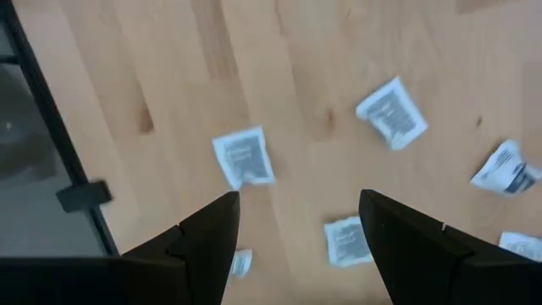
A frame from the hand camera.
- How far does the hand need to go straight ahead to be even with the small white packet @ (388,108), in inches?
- Roughly 5.6 inches
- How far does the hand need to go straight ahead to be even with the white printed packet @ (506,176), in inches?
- Roughly 5.0 inches
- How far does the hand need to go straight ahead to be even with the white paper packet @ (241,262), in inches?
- Roughly 5.6 inches
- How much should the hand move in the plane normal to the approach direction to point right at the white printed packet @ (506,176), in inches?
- Right 8.0 inches / down 2.0 inches
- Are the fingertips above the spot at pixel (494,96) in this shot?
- No
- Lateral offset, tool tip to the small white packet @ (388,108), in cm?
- Right 9.2 centimetres
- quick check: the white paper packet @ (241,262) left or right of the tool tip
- Left
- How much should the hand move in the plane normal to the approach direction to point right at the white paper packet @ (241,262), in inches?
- Left 1.7 inches / down 6.3 inches
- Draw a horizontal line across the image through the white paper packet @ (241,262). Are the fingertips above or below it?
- Above
